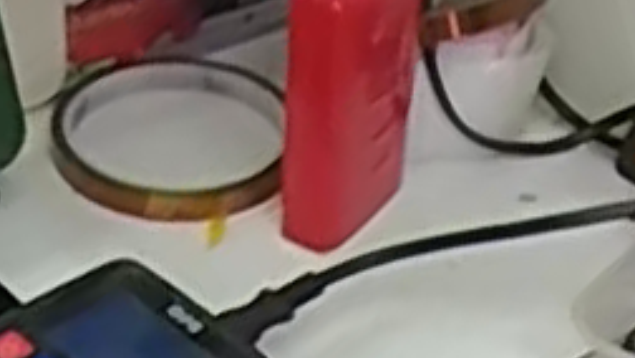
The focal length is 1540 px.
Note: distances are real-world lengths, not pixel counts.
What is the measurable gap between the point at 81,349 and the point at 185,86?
7.60 inches

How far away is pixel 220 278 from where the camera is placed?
0.53 meters

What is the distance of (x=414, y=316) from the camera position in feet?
1.65

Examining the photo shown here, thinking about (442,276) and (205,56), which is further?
(205,56)

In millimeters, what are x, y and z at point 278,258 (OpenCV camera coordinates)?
(-14, 28, 546)

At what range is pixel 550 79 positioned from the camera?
0.60 meters

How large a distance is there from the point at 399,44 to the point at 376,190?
0.203ft

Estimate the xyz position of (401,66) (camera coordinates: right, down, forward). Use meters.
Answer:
(0.029, -0.038, 0.525)

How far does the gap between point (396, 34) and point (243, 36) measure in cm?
15.0

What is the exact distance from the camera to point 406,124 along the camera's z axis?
1.822ft

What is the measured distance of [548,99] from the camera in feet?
1.98

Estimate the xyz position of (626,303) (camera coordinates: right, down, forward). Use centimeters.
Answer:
(9.9, 4.0, 49.1)

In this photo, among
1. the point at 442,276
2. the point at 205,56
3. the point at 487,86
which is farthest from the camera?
the point at 205,56

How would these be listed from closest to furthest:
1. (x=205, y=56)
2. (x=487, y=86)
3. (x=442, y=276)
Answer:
(x=442, y=276), (x=487, y=86), (x=205, y=56)

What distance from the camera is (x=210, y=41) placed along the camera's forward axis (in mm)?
632

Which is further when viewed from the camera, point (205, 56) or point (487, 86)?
point (205, 56)

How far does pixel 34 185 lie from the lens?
1.838ft

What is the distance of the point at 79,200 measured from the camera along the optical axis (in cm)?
56.2

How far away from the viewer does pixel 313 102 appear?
0.50 meters

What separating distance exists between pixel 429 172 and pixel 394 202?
18 mm

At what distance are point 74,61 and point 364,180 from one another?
0.13 metres

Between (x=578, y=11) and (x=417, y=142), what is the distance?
0.08m
